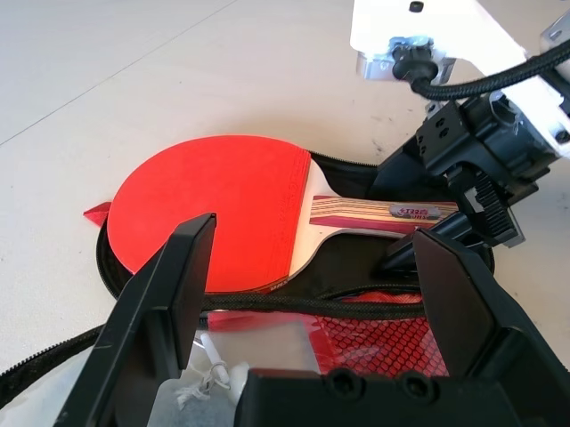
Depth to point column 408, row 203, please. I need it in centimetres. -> 24.7
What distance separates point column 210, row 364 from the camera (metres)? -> 0.211
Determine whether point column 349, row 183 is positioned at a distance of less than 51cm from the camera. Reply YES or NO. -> YES.
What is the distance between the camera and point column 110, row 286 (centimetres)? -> 23.5
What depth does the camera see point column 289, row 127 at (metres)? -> 0.343
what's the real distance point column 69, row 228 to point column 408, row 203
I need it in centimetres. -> 26.6
